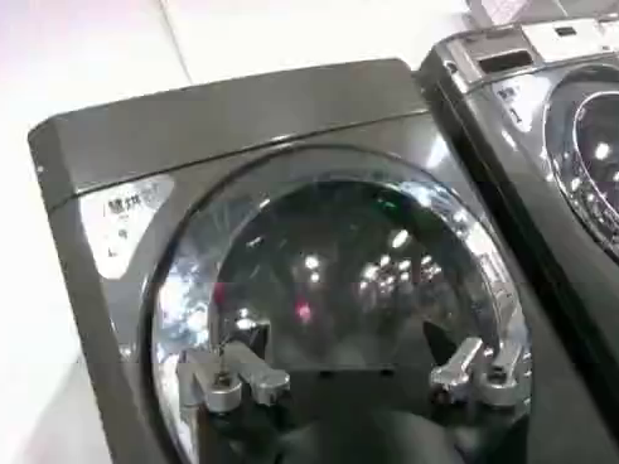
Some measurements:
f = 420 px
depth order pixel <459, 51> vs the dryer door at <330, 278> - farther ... pixel <459, 51>
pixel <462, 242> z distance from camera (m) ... 0.662
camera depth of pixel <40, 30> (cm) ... 169.4
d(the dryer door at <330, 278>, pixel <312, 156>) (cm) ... 19.2
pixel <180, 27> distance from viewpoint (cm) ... 186.7
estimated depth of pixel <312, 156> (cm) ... 65.8
